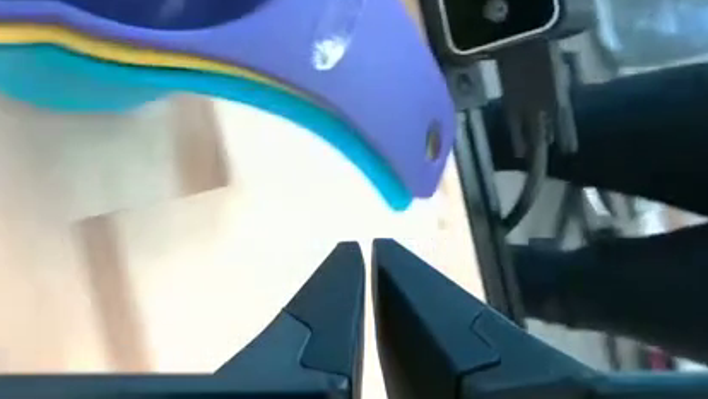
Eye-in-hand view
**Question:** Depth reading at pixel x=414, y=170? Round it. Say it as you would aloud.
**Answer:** fourteen centimetres

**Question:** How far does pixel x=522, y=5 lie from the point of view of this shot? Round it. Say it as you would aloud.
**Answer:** nineteen centimetres

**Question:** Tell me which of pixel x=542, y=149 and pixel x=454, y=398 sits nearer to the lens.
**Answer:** pixel x=454, y=398

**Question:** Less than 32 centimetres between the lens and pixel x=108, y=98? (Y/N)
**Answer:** Y

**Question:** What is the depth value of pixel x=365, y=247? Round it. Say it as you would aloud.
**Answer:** twenty centimetres

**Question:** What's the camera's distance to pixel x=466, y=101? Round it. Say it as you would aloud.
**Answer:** twenty-two centimetres

